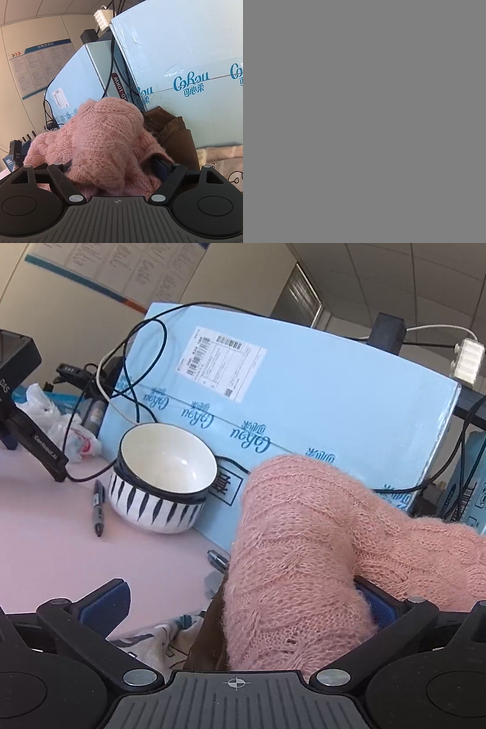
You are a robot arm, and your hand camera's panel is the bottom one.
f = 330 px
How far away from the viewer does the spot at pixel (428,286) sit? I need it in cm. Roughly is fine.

218 centimeters.

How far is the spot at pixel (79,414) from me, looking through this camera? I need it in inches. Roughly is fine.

21 inches.

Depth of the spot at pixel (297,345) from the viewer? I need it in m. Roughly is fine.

0.35 meters.

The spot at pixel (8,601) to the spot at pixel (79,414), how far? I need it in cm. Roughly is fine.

44 centimeters.

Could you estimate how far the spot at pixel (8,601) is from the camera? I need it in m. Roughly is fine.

0.16 meters.

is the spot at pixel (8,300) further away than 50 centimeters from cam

Yes.

